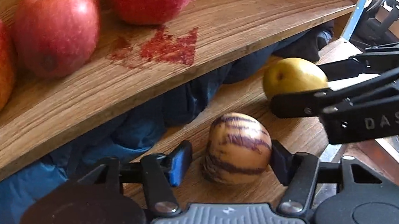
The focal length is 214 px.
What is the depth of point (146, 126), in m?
0.151
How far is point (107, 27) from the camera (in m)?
0.144
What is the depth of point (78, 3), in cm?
9.1
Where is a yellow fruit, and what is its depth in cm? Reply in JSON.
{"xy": [294, 78], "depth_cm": 16.5}
